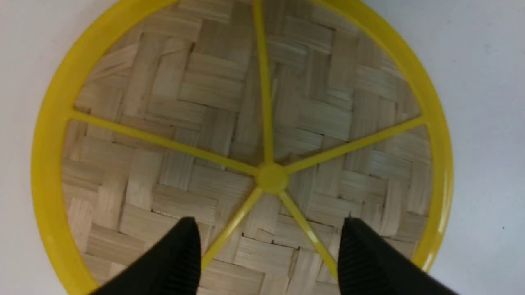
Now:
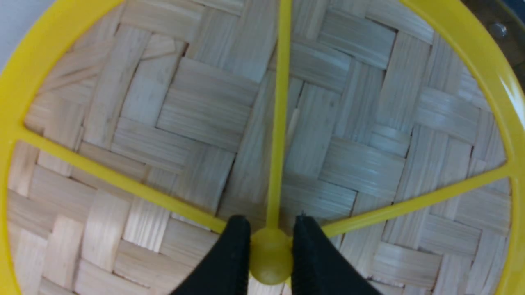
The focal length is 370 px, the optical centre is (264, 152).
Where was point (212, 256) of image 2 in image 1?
on the gripper
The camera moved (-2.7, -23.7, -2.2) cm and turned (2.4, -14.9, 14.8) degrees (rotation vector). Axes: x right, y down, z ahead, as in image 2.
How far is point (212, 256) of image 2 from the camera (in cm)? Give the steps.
In image 1: it moves with the camera, so can't triangulate
Depth ≈ 9.1 cm
